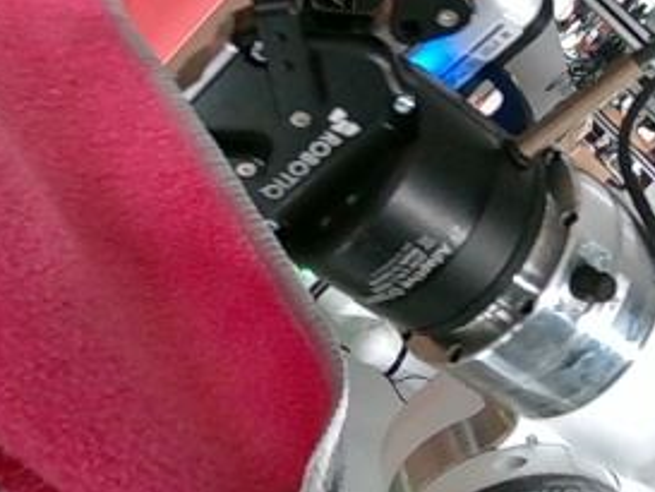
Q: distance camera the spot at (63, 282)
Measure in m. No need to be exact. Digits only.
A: 0.18
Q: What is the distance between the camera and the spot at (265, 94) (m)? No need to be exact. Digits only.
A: 0.30
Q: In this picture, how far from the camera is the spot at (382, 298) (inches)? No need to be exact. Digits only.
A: 13
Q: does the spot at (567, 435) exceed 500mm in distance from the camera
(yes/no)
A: No.
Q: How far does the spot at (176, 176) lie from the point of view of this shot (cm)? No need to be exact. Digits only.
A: 20
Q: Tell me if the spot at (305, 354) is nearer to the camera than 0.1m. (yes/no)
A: No.
